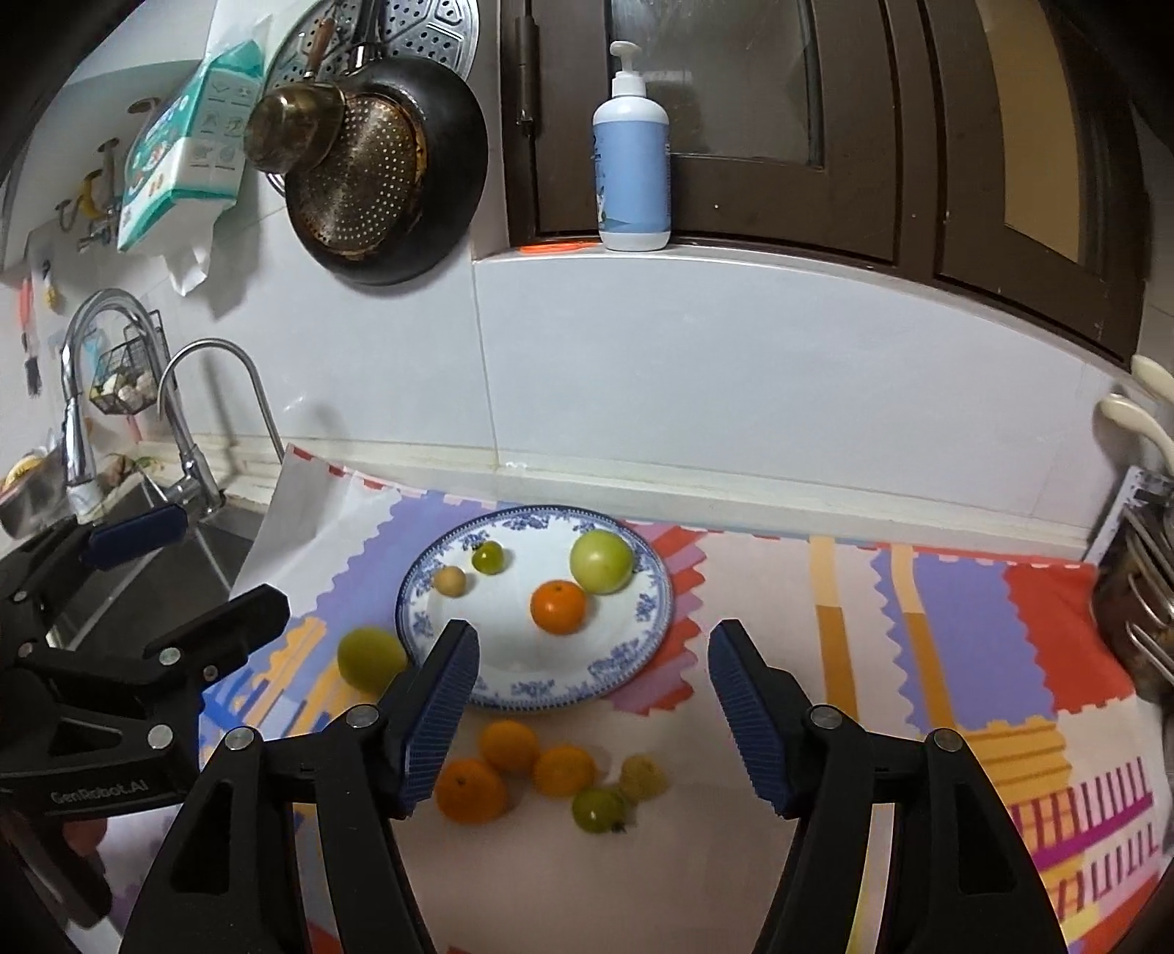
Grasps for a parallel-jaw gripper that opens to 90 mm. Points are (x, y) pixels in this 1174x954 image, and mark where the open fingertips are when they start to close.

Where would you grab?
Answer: [[523, 601], [600, 638]]

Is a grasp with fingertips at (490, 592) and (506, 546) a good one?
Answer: Yes

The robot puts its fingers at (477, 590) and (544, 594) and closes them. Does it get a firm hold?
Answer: No

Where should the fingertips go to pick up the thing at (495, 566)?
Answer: [[459, 567], [520, 568]]

